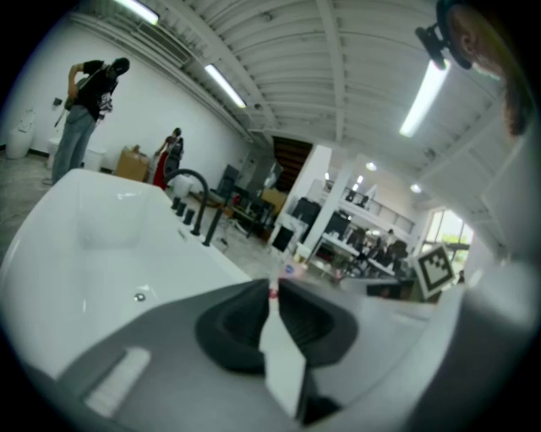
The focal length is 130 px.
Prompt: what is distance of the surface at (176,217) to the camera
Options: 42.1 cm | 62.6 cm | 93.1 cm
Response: 62.6 cm

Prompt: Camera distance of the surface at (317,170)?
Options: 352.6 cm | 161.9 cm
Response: 352.6 cm

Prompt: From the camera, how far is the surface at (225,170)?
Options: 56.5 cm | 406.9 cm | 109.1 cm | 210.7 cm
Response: 406.9 cm

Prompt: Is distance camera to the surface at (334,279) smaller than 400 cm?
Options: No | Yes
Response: Yes

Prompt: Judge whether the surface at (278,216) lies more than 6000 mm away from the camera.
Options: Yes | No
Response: No

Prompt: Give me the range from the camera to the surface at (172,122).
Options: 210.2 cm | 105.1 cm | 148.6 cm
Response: 210.2 cm

